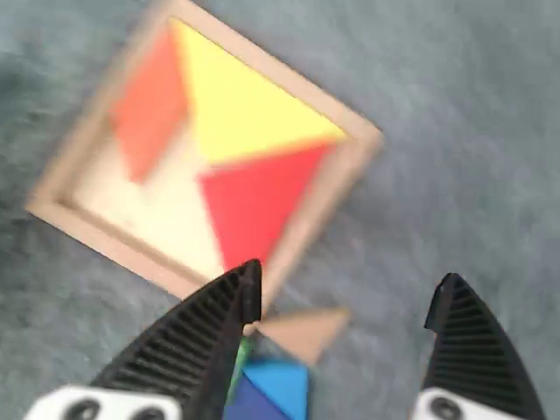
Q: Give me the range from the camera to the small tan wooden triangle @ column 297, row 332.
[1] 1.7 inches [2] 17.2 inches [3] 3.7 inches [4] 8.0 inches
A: [4] 8.0 inches
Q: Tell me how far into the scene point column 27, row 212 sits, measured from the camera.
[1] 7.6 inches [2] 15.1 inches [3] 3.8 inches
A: [1] 7.6 inches
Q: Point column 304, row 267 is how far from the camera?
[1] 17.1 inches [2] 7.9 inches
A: [2] 7.9 inches
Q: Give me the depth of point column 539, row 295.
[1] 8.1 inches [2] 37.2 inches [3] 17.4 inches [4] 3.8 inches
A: [1] 8.1 inches
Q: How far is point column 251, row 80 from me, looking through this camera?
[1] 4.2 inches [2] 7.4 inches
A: [2] 7.4 inches
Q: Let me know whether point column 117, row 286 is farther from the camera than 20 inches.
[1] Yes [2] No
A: [2] No
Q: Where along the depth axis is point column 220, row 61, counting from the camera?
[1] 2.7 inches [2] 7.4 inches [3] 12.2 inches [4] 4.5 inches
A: [2] 7.4 inches
